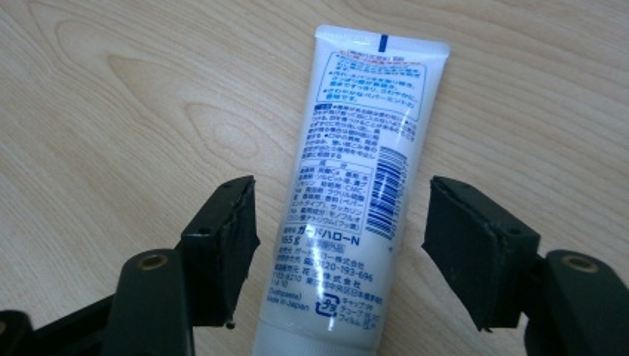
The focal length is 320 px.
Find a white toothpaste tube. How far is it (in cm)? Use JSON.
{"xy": [376, 70], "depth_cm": 13.7}
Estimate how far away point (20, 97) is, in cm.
17.0
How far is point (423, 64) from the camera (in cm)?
13.9
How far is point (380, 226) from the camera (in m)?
0.104
